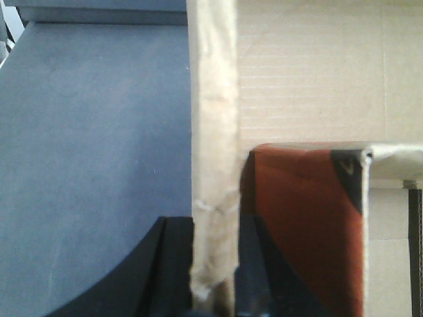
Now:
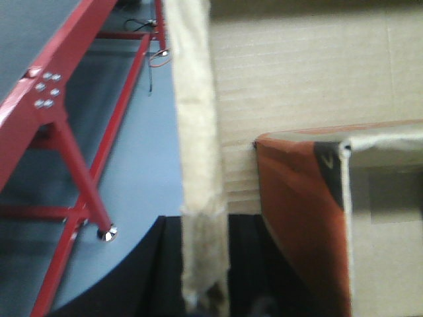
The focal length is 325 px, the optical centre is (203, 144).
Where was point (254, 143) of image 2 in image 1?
[251, 153]
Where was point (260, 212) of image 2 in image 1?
hidden
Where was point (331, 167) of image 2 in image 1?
[351, 173]
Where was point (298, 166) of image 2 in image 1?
[310, 173]
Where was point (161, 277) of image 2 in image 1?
on the gripper
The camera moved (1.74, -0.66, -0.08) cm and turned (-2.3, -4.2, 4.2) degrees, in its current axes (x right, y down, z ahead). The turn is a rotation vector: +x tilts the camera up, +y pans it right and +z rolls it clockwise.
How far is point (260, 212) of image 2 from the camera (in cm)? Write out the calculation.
Match in image 1: hidden, so can't triangulate
Estimated depth ~ 24.4 cm
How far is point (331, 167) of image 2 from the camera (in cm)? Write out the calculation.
Match in image 1: (351, 173)
Lens distortion: small
Without the rotation = (351, 173) rotated by (2.3, 4.2, -4.2) degrees = (382, 149)
Shift in x = 382 - 331 = 51 px
Pixels from centre = 382 - 203 = 179 px
Depth = (focal length * move right - pixels from centre * move ahead) / shift = (325 * 1.74 - 179 * (-0.08)) / 51 = (565.5 - (-14.32)) / 51 = 579.82 / 51 = 11.4 cm
